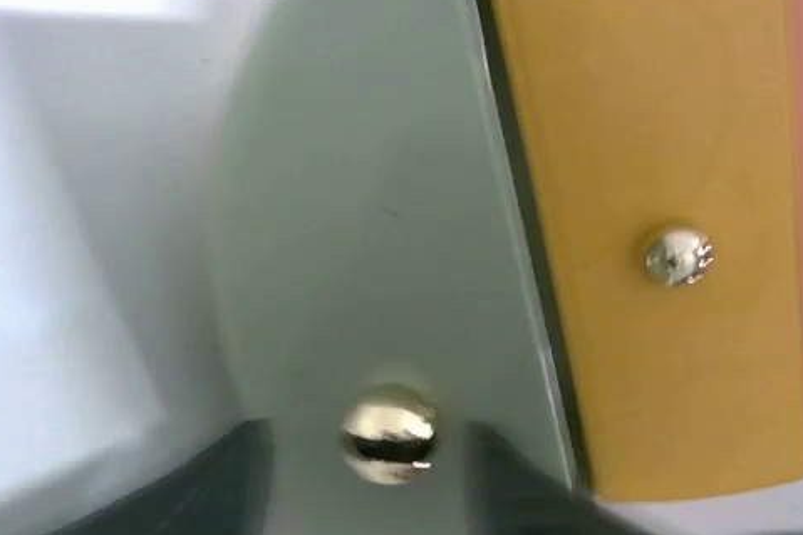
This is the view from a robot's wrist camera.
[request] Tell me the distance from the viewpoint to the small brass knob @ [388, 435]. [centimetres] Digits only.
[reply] 14.4
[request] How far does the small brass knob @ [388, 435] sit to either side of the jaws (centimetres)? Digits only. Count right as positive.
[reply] +0.6
